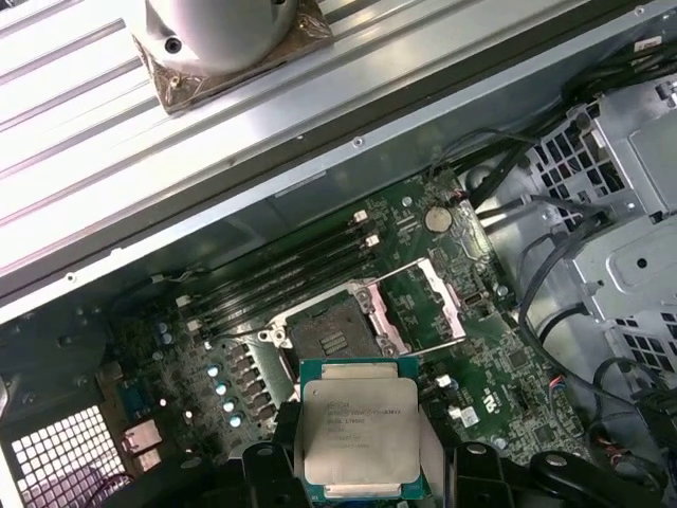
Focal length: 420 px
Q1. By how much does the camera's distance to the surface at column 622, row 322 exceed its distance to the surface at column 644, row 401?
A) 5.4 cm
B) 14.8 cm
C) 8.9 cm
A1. A) 5.4 cm

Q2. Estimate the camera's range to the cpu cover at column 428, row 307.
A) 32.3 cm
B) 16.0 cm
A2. A) 32.3 cm

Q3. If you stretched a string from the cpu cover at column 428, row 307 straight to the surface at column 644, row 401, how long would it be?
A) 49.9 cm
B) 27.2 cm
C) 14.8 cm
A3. C) 14.8 cm

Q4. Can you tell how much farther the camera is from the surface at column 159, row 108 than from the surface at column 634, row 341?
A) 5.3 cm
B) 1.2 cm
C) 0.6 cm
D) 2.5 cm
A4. A) 5.3 cm

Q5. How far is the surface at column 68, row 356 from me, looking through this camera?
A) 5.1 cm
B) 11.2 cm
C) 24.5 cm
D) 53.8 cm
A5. C) 24.5 cm

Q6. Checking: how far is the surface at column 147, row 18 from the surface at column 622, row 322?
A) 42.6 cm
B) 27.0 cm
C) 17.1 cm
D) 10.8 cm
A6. A) 42.6 cm

